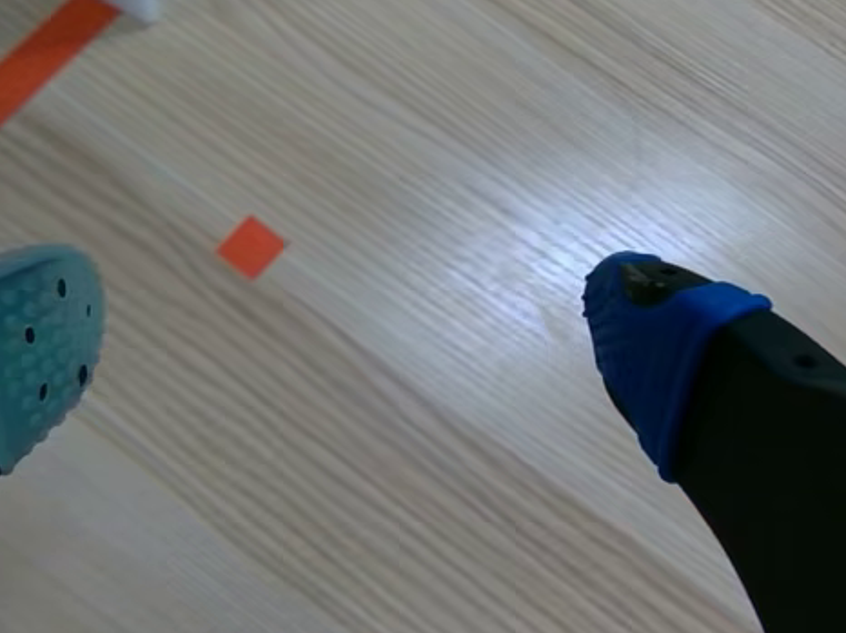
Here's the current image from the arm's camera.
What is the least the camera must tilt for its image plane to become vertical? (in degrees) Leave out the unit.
74
